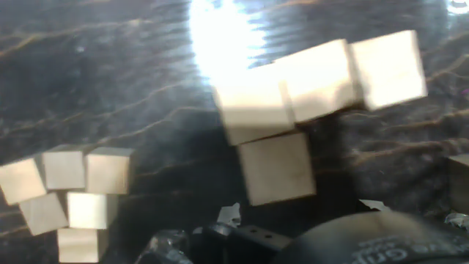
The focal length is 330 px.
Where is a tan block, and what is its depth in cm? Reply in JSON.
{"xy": [248, 95], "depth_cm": 23.7}
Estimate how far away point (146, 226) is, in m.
0.30
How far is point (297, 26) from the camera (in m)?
0.28
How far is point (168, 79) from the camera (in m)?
0.28
